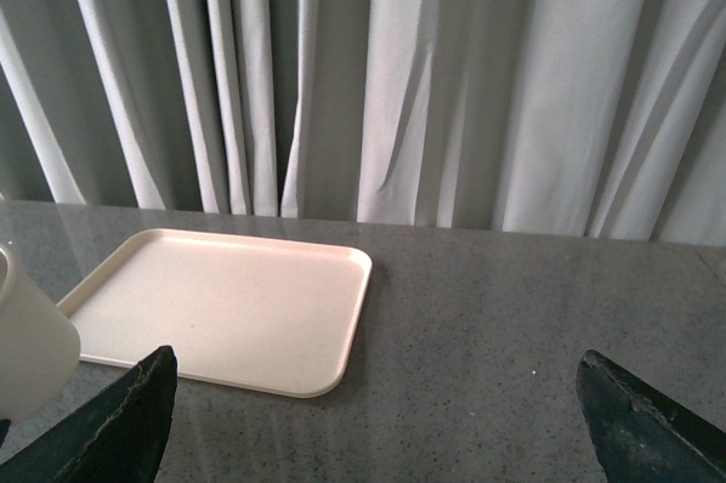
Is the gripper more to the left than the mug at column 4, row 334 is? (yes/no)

No.

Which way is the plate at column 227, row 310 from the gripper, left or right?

Going by the photo, left.

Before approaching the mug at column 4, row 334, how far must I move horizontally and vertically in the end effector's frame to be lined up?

It's 17.1 centimeters left and 8.1 centimeters down.

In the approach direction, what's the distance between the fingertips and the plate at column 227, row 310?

Still 32.5 centimeters.

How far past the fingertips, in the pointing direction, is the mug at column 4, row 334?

Approx. 10.6 centimeters.

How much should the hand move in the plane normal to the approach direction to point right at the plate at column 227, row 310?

Move 12.3 centimeters left and 22.8 centimeters down.

